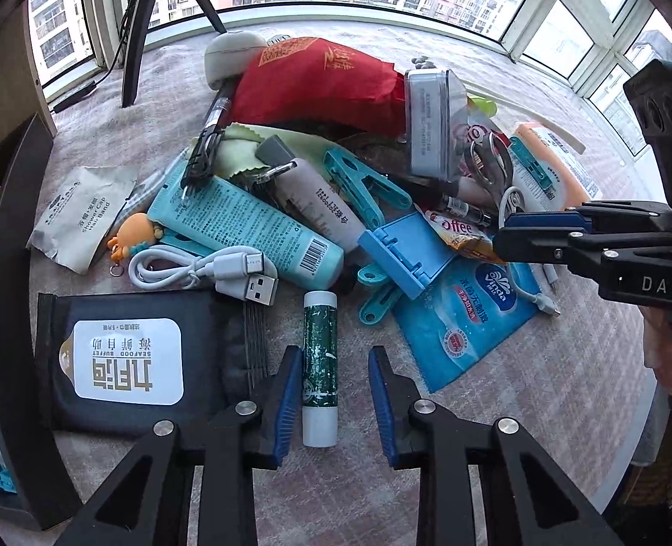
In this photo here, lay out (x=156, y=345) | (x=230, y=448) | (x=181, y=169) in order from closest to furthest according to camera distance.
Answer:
(x=230, y=448), (x=156, y=345), (x=181, y=169)

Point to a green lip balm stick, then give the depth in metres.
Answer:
(319, 359), 0.114 metres

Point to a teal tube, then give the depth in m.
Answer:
(247,232), 0.123 m

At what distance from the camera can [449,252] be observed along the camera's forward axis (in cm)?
14.7

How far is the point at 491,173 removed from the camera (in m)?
0.16

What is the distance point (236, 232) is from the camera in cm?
12.3

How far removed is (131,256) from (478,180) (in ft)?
0.71

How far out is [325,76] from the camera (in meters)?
0.12

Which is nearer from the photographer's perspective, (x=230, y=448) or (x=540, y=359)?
(x=230, y=448)

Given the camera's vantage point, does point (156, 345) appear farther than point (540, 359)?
No

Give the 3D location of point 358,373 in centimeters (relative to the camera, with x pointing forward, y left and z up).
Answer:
(12.9, -1.1, -4.9)

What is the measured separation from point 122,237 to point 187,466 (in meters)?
0.12

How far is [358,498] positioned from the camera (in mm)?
104

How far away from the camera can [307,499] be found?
3.93 inches

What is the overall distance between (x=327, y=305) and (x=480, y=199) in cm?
13.2

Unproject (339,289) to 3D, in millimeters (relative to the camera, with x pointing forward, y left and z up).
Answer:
(139, -2, -8)

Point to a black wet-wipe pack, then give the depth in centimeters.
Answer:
[128,359], 9.8 centimeters

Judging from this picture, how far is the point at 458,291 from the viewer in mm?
152

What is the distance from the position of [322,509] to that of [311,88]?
21.7 centimetres

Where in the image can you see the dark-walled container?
(6, 245)

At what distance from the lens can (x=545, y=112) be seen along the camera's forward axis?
0.35 m

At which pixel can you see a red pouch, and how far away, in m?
(319, 86), 0.127 m

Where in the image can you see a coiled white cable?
(197,268)
